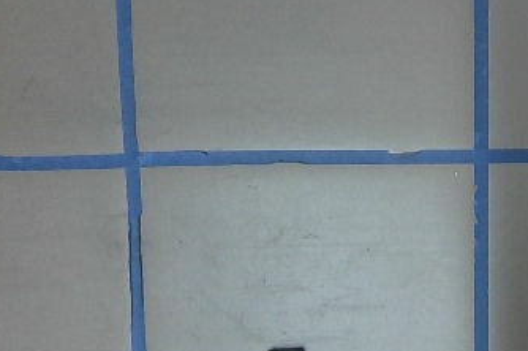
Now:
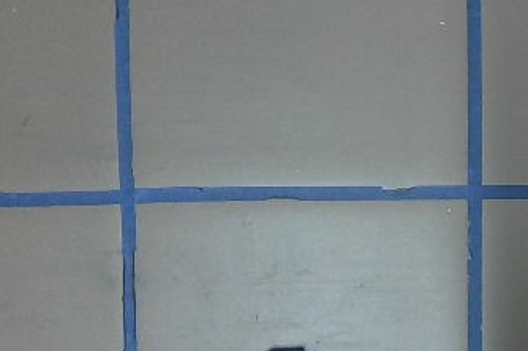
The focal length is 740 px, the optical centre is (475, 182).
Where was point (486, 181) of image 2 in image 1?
[492, 144]
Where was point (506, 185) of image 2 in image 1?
[512, 149]
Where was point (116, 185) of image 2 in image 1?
[120, 149]
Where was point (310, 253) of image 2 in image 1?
[316, 217]
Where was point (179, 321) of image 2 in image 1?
[186, 285]
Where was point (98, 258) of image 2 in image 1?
[104, 222]
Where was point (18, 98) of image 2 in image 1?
[19, 61]
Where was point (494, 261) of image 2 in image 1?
[500, 225]
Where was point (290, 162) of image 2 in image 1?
[295, 125]
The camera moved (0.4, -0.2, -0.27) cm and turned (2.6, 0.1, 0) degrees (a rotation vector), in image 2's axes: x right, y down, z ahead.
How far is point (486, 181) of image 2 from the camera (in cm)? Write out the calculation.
In image 1: (492, 144)
Lens distortion: small
Corrected for the turn = (492, 144) rotated by (-2.6, -0.1, 0) degrees = (491, 178)
Shift in x = 491 − 486 = 5 px, too small to triangulate
Depth ≈ 50.6 cm
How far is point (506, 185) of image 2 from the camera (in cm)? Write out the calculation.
In image 1: (512, 149)
Lens distortion: small
Corrected for the turn = (512, 149) rotated by (-2.6, -0.1, 0) degrees = (511, 183)
Shift in x = 511 − 506 = 5 px, too small to triangulate
Depth ≈ 50.6 cm
